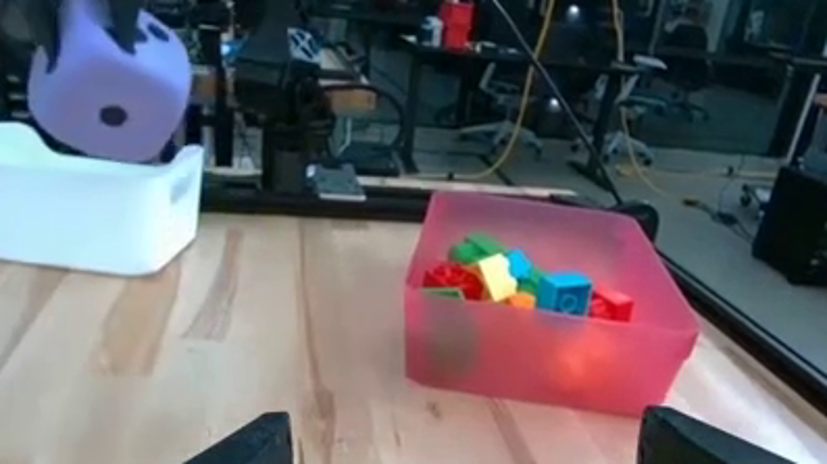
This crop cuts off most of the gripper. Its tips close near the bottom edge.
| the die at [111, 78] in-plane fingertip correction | left by 8 in, then up by 2 in |
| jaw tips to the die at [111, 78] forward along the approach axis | 14 in |
